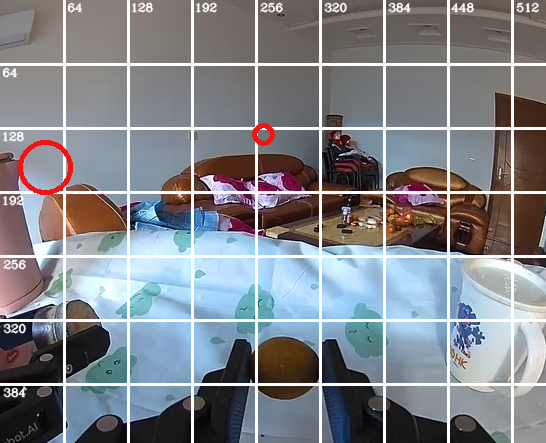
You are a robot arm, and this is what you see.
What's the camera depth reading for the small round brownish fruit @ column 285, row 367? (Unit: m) 0.10
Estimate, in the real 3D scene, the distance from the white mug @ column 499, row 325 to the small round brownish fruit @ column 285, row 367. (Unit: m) 0.17
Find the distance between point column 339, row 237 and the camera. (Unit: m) 1.63
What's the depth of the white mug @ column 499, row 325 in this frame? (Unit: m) 0.15
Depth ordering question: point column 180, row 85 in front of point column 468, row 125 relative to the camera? Yes.
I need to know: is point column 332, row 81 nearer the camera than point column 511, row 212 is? No.
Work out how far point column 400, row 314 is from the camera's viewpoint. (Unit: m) 0.27
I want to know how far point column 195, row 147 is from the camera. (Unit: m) 2.91
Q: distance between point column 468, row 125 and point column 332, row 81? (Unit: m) 2.26
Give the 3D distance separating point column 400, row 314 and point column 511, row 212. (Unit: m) 4.06
